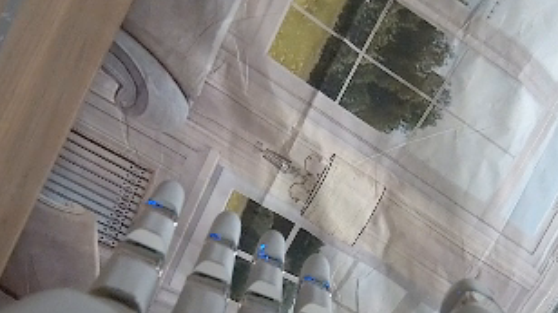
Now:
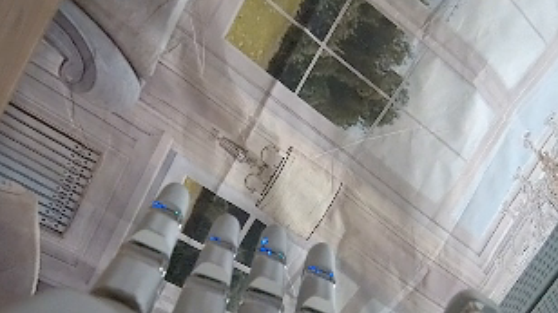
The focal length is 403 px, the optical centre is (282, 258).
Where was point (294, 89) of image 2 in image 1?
[335, 98]
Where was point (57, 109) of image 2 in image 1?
[113, 133]
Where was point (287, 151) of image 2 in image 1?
[329, 158]
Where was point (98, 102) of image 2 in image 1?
[150, 123]
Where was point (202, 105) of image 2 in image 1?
[246, 120]
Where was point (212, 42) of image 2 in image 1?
[255, 59]
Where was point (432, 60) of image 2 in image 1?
[474, 59]
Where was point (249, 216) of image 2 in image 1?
[293, 225]
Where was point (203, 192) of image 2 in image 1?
[249, 204]
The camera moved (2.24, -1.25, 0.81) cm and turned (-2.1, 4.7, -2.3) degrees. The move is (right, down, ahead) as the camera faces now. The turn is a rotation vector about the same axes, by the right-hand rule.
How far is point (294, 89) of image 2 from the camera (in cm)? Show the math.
Match in image 1: (335, 98)
Lens distortion: small, but non-square pixels can throw off triangulation
Depth: about 61.6 cm
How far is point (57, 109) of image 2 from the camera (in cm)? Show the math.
Match in image 1: (113, 133)
Lens distortion: small, but non-square pixels can throw off triangulation
Depth: about 56.8 cm
